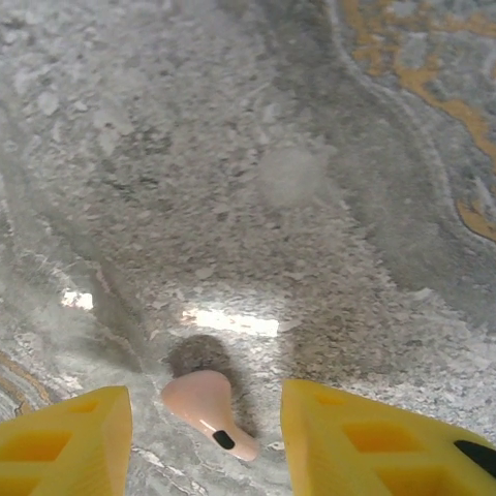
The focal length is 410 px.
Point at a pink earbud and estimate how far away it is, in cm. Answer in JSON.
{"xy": [199, 398], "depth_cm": 9.4}
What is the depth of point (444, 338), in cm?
9.1
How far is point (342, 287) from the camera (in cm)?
8.7
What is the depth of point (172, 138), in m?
0.08
